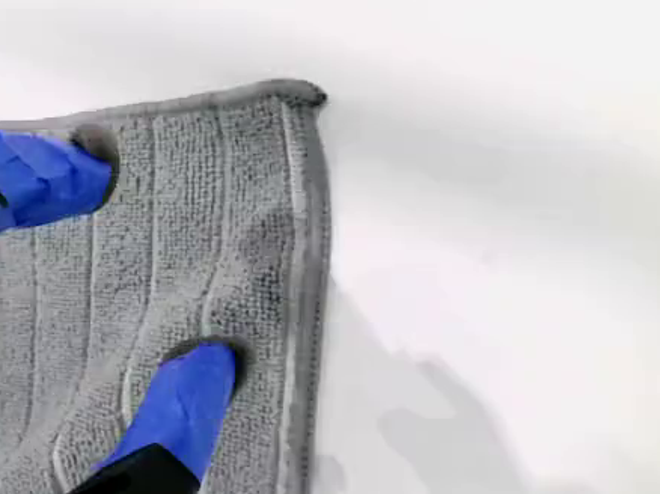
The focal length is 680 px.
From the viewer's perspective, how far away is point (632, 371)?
14.0cm

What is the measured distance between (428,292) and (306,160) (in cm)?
4.3

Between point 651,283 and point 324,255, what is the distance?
6.9 centimetres

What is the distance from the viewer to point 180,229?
0.169 meters

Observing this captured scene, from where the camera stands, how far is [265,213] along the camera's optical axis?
16.2cm

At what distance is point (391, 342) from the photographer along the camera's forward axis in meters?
0.160

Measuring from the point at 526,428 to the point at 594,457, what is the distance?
1.4cm

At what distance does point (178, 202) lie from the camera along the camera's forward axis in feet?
0.553

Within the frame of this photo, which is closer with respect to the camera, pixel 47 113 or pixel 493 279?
pixel 493 279

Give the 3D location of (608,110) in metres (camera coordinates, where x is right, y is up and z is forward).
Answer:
(0.054, 0.027, 0.140)

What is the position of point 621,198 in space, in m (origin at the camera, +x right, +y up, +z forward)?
(0.057, 0.009, 0.139)

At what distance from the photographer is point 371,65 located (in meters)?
0.159

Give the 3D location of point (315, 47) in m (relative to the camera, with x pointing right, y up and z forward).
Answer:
(-0.004, 0.047, 0.165)

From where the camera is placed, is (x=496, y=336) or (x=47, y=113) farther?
(x=47, y=113)

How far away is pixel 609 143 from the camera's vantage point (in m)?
0.140

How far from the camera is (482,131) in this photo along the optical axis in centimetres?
15.0

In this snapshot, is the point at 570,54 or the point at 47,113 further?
the point at 47,113

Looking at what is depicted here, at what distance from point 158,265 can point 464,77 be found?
0.282ft

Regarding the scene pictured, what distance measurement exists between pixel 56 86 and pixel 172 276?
0.078 m

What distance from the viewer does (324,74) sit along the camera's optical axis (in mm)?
164
